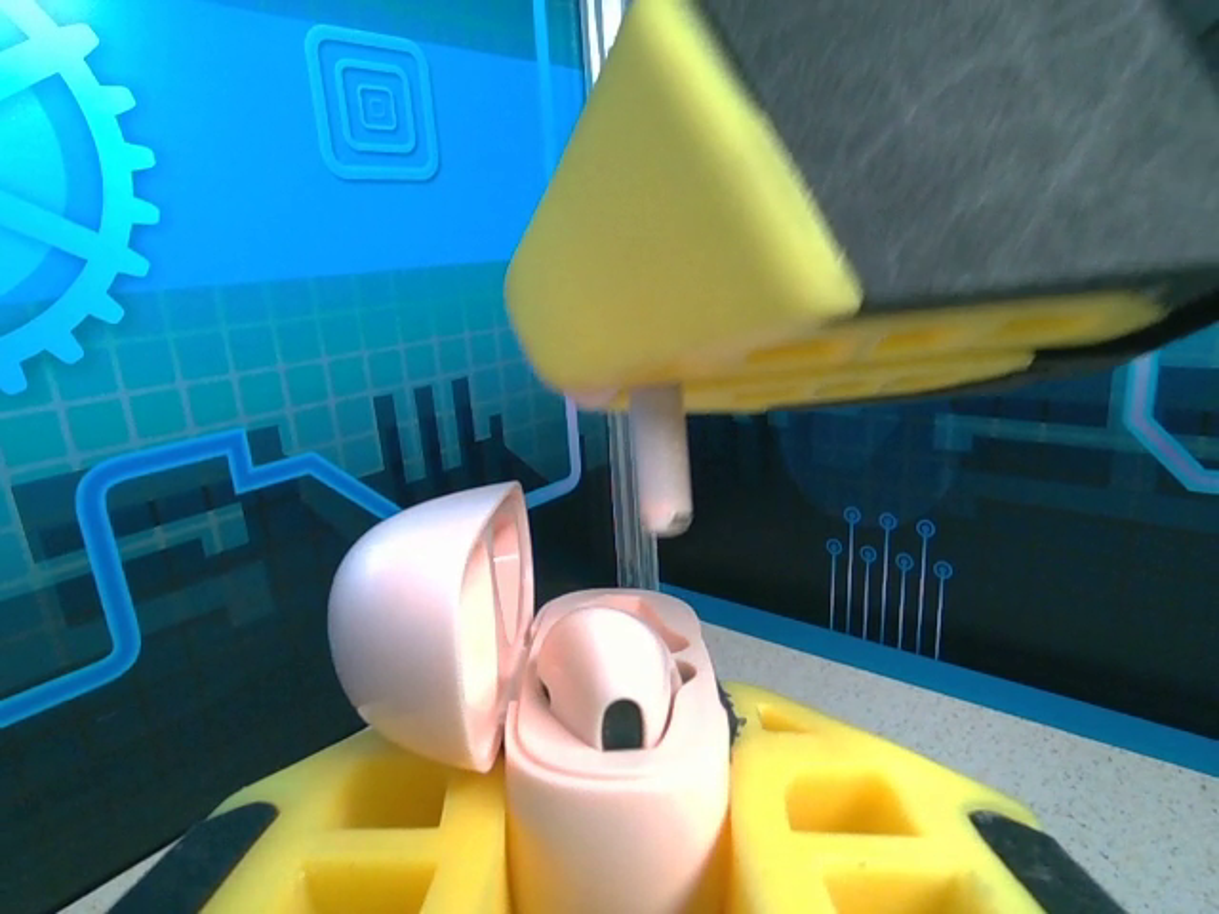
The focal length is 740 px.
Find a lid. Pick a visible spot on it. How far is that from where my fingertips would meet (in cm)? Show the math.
Where the fingertips would meet: at (619, 728), depth ≈ 9.3 cm
Lid: at (433, 589), depth ≈ 6.4 cm
Forward = object depth - fingertip depth = 6.4 - 9.3 = -2.9 cm
Right of the fingertips ≈ -1.6 cm
Down from the fingertips ≈ -2.3 cm
Total distance = √(forward² + right² + down²) = √((-2.9)² + (-1.6)² + (-2.3)²) = 4.0 cm
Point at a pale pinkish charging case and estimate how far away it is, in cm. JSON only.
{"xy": [439, 638], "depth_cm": 6.2}
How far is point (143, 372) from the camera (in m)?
0.510
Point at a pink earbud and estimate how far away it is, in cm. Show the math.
Position in the image: (606, 671)
Opposite edges: (554, 624), (664, 734)
Apparent span = √((664 - 554)² + (734 - 624)²) = 156 px
Real span ≈ 1.4 cm
Depth = focal length × real span / apparent span = 740 × 1.4 / 156 = 6.6 cm
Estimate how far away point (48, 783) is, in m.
0.492
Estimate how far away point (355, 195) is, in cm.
61.3
